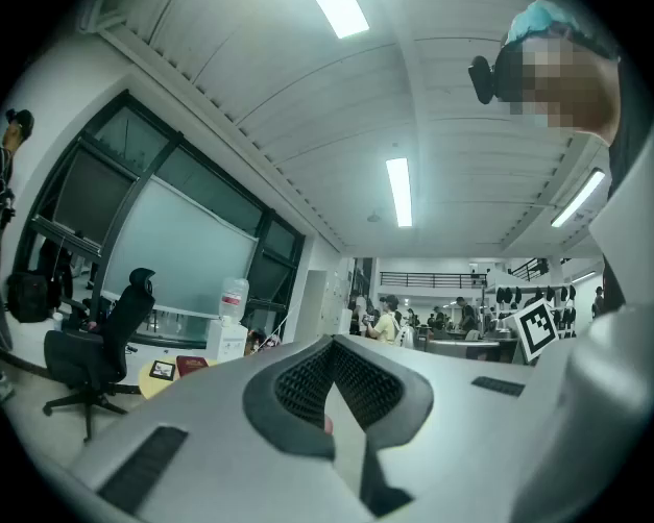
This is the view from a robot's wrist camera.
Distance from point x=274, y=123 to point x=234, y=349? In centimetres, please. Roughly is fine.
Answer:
234 centimetres.
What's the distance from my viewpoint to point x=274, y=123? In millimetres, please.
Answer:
1296 millimetres.
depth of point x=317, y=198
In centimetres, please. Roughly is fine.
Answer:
243 centimetres.
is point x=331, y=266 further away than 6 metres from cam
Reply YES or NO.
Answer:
NO.
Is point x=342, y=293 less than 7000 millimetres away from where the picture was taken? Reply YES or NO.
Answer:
YES.
